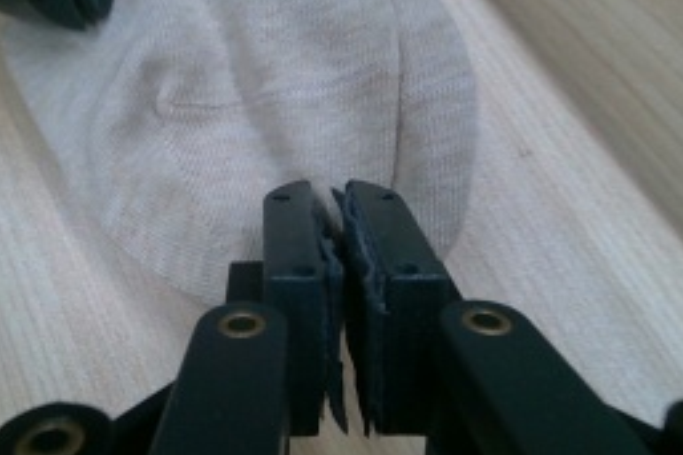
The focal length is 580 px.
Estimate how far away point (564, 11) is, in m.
0.139
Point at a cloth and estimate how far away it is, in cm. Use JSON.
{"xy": [267, 73], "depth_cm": 10.0}
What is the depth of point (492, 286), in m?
0.118
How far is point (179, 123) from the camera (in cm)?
10.1
